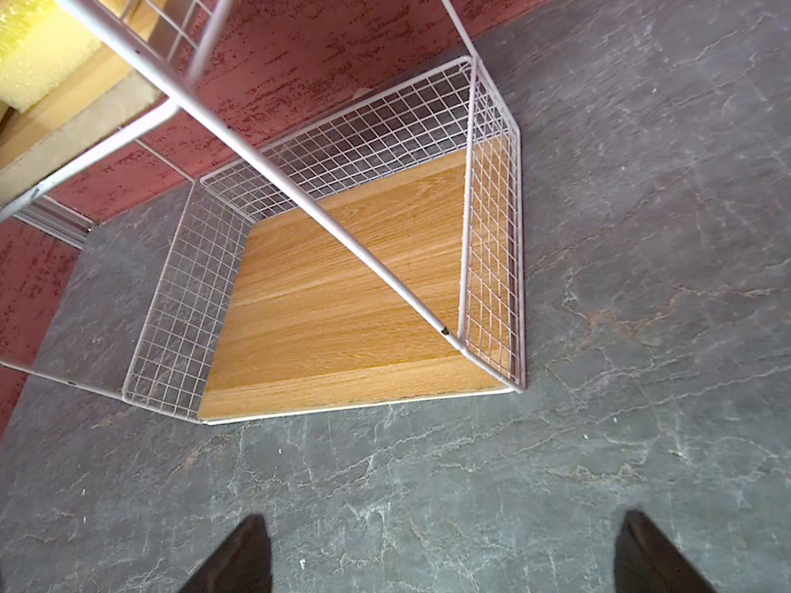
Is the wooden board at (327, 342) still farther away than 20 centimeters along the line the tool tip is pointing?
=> Yes
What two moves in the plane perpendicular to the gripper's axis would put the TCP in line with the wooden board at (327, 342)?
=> It's 8.0 centimeters left and 14.2 centimeters down.
